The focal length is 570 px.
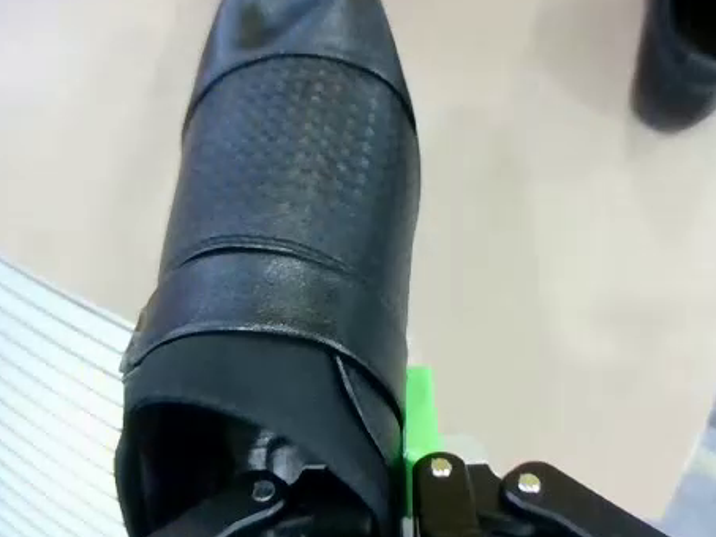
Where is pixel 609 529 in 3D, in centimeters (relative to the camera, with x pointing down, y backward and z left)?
(4.4, -8.3, -4.1)

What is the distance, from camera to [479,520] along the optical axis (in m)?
0.095

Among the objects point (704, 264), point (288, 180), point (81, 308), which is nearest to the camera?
point (288, 180)

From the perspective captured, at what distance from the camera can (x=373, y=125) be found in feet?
0.472

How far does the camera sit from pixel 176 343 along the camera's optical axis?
107mm

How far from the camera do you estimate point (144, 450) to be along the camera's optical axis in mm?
120

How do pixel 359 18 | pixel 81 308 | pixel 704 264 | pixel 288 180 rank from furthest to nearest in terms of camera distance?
1. pixel 81 308
2. pixel 704 264
3. pixel 359 18
4. pixel 288 180

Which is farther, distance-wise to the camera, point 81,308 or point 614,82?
point 81,308

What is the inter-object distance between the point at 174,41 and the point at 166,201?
147 millimetres

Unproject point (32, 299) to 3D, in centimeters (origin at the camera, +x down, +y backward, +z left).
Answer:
(4.4, -65.8, 42.0)

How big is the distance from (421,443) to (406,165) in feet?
0.242

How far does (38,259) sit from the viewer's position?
495 millimetres

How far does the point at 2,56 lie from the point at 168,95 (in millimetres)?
245

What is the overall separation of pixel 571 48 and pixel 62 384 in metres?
0.669

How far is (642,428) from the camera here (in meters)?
0.389

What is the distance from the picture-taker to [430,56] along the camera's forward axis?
1.402 ft

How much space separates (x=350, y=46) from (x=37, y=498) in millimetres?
763

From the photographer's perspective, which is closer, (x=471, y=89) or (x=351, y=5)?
(x=351, y=5)

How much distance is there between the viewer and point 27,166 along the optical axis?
0.502 metres

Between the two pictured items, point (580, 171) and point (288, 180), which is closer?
point (288, 180)

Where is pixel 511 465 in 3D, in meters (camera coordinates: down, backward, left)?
(0.150, -0.407, -0.114)

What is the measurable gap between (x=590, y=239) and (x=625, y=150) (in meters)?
0.074

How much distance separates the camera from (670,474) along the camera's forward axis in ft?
1.256
